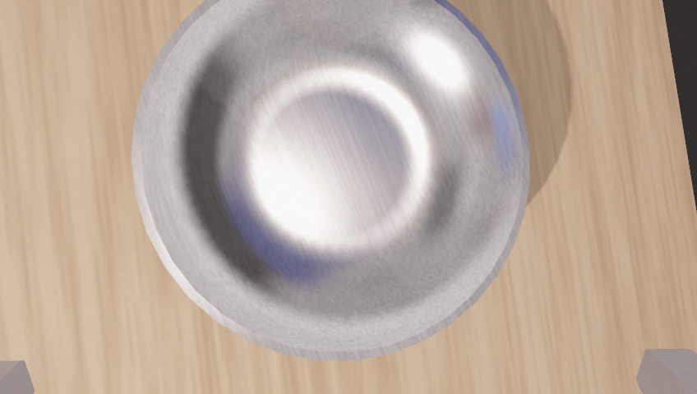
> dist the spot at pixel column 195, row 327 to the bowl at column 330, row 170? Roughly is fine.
0.08m
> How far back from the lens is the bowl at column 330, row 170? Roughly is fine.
0.21m
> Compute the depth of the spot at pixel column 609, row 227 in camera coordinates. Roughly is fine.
0.24m
